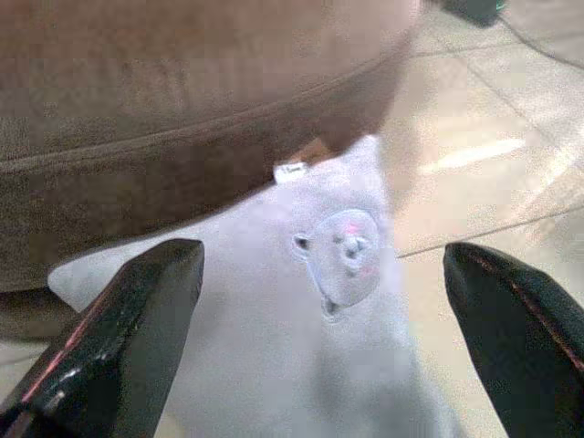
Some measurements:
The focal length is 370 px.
### In terms of depth, which comes first from the camera: the point at (110, 18) or the small white tag @ (292, 171)?
point at (110, 18)

### Measure how far the point at (110, 18) and the small white tag @ (292, 171) are from each other. In mm, please.
154

### What is the distance between the camera and the point at (227, 408) in mm?
250

### So which is further, the point at (33, 199) or the point at (468, 190)?
point at (468, 190)

### How far apart are the point at (400, 339) and the point at (227, 408) in real space, point to point in mm?
140

### camera to the point at (400, 339) distance pls
In mm, please.
296

### Estimate the distance from the camera to the point at (305, 93). In mm, please.
279

### Compute the depth of the point at (461, 81) in camera coordinates. In mm, please.
941

